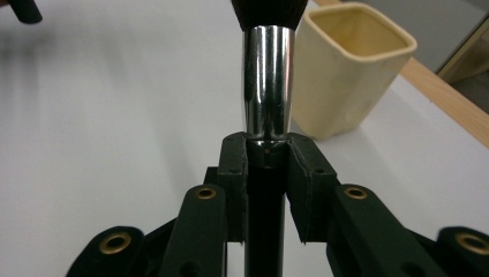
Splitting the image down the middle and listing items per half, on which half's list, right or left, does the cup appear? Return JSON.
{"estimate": "right"}
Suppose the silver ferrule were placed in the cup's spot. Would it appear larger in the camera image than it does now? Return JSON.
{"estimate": "no"}
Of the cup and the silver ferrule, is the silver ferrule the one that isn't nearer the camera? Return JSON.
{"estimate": "no"}
